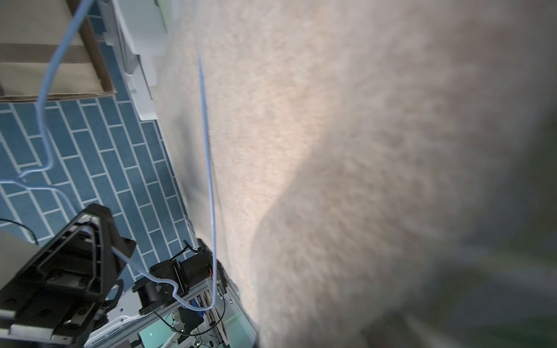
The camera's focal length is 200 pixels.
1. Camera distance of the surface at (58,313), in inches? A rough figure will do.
It's roughly 7 in from the lens.
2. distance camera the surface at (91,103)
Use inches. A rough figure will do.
The depth is 23 in.
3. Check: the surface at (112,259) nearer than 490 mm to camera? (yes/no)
Yes
